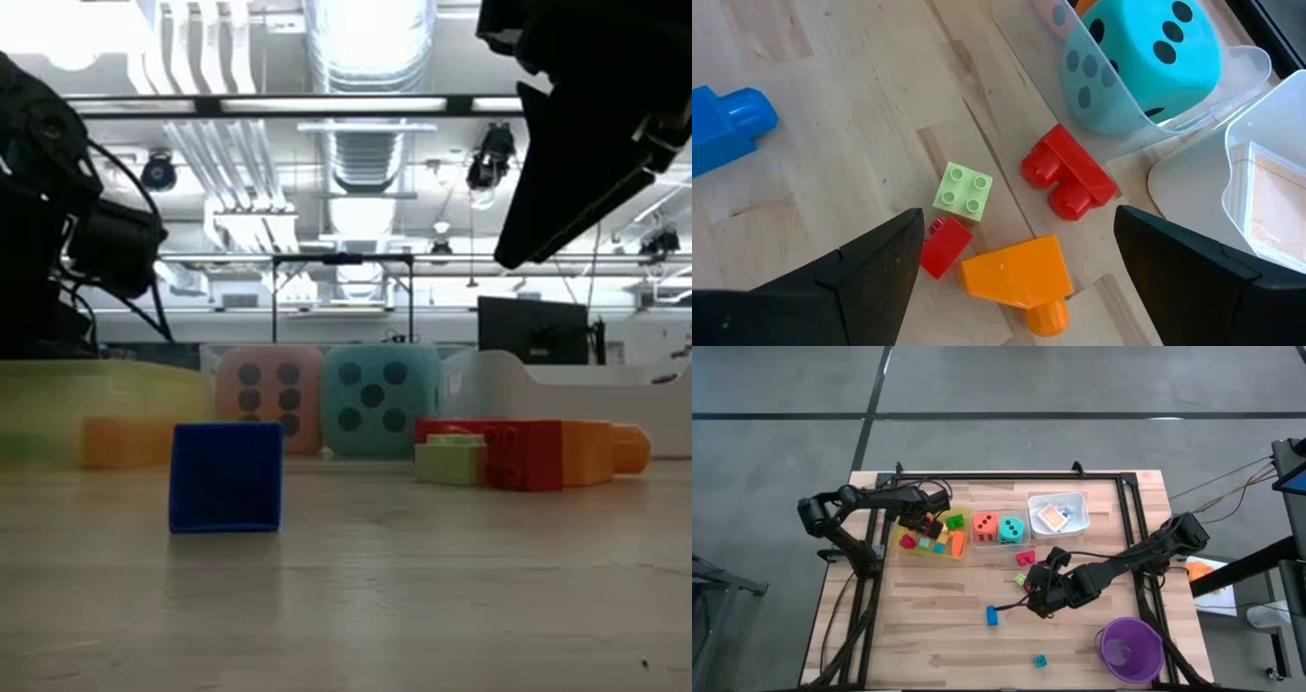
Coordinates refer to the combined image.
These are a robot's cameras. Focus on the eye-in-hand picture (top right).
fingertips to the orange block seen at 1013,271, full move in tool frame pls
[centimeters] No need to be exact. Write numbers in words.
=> left by zero centimetres, down by six centimetres and forward by six centimetres
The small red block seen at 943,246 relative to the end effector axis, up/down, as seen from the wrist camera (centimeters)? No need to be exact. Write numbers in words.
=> down by five centimetres
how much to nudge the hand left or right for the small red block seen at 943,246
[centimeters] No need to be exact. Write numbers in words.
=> left by four centimetres
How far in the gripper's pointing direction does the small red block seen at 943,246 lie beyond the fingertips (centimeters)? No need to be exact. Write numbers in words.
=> six centimetres
